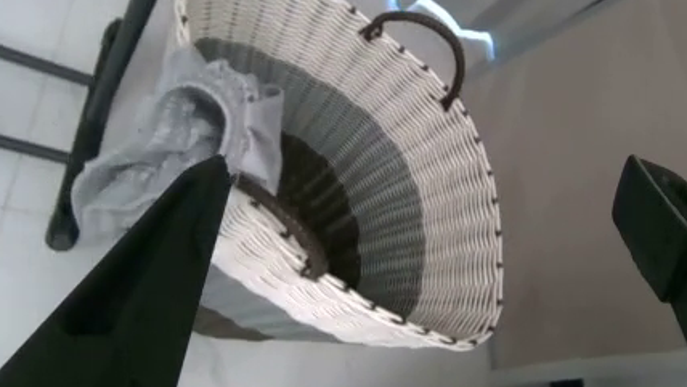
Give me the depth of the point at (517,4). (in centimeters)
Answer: Roughly 140.7 centimeters.
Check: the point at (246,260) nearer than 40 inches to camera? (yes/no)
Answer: Yes.
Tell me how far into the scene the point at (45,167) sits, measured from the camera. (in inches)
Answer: Roughly 31.7 inches.
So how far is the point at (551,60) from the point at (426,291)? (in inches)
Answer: Roughly 32.3 inches.
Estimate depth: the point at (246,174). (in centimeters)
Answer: Roughly 41.9 centimeters.
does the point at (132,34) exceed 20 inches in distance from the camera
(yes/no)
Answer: Yes.
